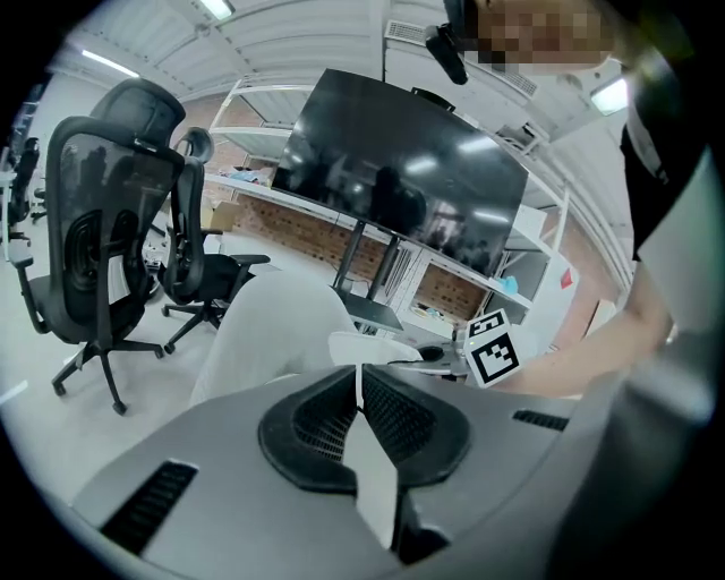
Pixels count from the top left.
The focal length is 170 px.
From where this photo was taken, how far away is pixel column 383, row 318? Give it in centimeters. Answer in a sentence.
From the viewpoint of this photo, pixel column 383, row 318 is 82.7 centimeters away.
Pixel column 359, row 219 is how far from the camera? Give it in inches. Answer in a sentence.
Looking through the camera, pixel column 359, row 219 is about 29.6 inches away.
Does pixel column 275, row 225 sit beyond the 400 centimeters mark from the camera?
No.
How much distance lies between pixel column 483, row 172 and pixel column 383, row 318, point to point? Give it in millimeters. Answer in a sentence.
The segment joining pixel column 483, row 172 and pixel column 383, row 318 has a length of 915 millimeters.
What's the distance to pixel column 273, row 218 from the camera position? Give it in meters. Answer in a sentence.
The depth of pixel column 273, row 218 is 1.649 meters.
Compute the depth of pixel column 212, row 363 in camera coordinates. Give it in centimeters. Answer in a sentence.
Pixel column 212, row 363 lies at roughly 21.4 centimeters from the camera.
